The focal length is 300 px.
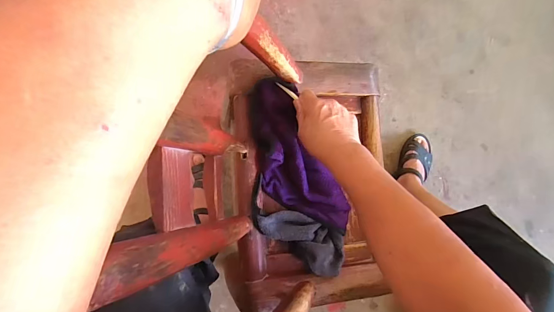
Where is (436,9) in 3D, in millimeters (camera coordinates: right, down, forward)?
(478, -437, 891)

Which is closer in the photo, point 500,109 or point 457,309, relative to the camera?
point 457,309

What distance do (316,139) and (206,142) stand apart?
0.168m

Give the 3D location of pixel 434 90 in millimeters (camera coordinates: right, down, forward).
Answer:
(459, -188, 861)

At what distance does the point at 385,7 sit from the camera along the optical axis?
0.867m

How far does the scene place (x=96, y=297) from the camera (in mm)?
147

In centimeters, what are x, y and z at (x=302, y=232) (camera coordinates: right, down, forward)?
(3.8, 11.6, 44.7)

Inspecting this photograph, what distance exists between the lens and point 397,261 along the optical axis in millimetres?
284

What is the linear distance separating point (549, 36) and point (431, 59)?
426 millimetres

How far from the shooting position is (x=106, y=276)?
0.495ft

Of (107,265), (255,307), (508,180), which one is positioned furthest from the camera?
(508,180)

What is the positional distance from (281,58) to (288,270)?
1.028 ft

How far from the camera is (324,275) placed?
1.446ft

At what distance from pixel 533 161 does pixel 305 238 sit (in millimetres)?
825

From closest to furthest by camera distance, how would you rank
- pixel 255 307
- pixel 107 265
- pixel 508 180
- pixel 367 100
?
pixel 107 265 → pixel 255 307 → pixel 367 100 → pixel 508 180

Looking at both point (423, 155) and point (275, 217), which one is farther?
point (423, 155)

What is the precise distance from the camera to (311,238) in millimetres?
448

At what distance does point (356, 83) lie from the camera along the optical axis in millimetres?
498

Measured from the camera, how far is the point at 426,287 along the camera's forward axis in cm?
25.3

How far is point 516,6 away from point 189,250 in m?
1.233

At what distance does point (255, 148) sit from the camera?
0.464 m

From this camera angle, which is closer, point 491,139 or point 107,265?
point 107,265

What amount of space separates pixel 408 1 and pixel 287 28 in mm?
382
